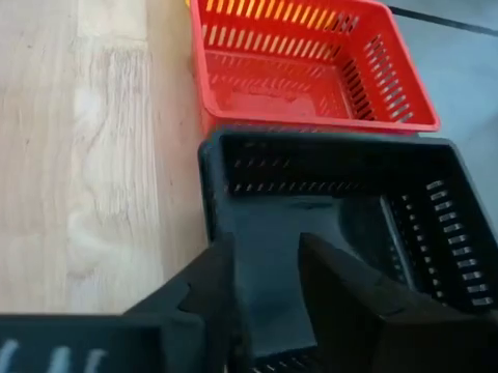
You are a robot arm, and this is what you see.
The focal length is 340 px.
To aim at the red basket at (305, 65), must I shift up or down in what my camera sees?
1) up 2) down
1) up

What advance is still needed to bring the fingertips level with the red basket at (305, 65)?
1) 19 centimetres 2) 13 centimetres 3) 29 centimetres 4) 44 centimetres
1) 19 centimetres

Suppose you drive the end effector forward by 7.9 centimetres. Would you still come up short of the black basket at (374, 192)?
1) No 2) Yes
2) Yes

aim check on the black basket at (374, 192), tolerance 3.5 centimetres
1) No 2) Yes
1) No

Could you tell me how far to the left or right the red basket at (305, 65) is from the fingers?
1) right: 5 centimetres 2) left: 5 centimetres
1) right: 5 centimetres

